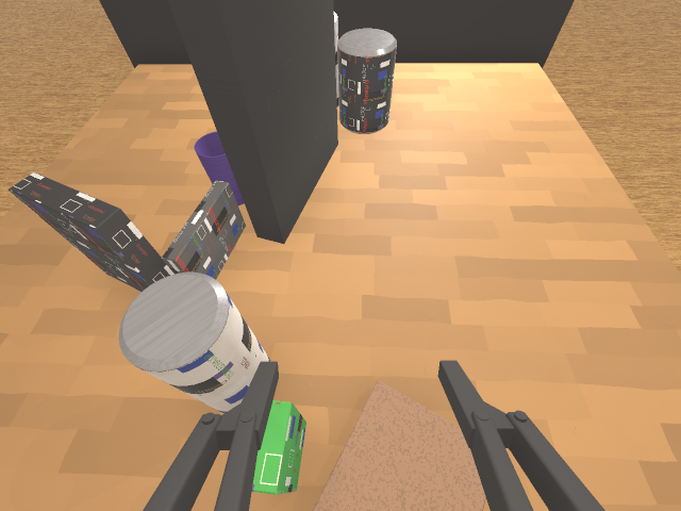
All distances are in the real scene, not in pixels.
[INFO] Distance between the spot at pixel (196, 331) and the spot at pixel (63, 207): 160 mm
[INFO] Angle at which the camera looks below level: 55 deg
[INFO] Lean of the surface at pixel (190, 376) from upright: 0 deg
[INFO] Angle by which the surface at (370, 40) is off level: 0 deg
